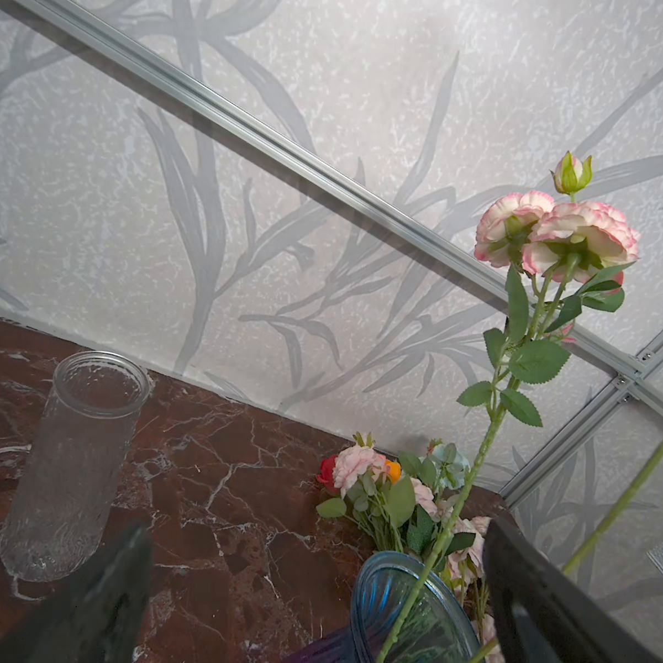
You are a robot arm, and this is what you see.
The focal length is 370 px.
Operator: To crop this photo so the frilly pink bloom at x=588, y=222 stays in but the vase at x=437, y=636 is cut off, which side should I trim from, left or right? Answer in JSON.
Robot: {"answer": "left"}
Operator: If this photo were printed mirror-reversed across a two-page spread, which page would the pink flower at x=514, y=212 be on, left or right? Answer in JSON.
Robot: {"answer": "left"}
Operator: With x increasing rightward, is the step dx from the image centre to the vase positive? Answer in JSON.
Robot: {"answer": "yes"}
Operator: Looking through the wrist camera, on which side of the gripper would you not find the frilly pink bloom: right or left? Answer in JSON.
Robot: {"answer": "left"}
Operator: Turning the photo upside down by flipping it top to bottom, on which side would the pink flower at x=514, y=212 appear, right or left? Answer in JSON.
Robot: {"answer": "right"}
